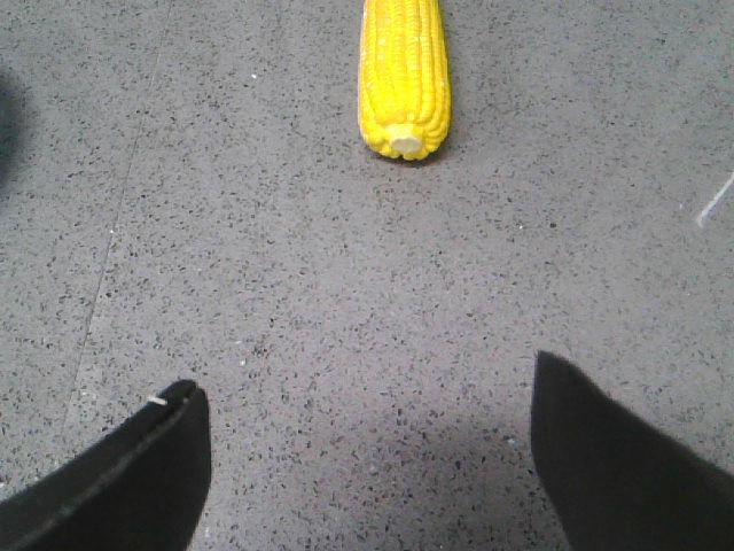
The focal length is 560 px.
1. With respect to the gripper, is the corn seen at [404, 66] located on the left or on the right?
Hmm, right.
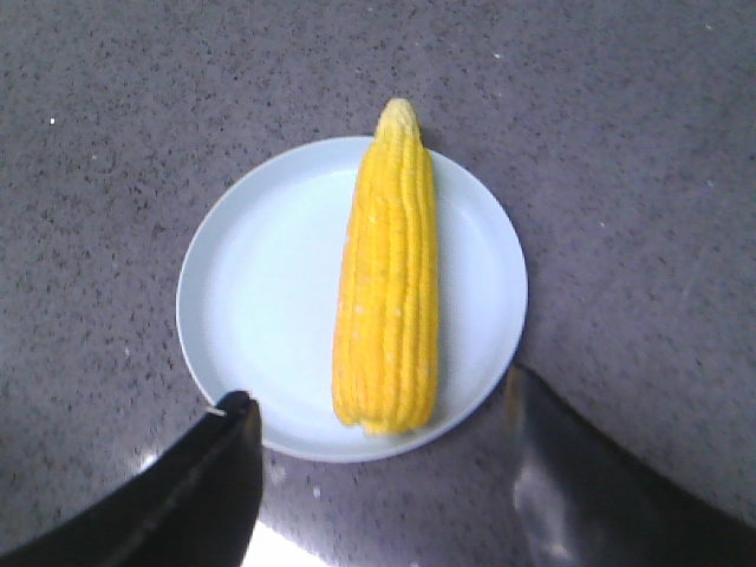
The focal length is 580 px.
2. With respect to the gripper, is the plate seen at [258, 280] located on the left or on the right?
Hmm, left.
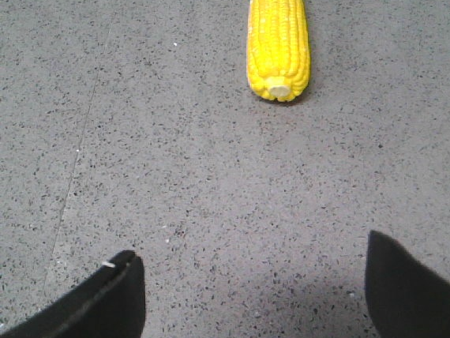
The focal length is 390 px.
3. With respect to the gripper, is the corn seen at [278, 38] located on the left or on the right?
Hmm, right.
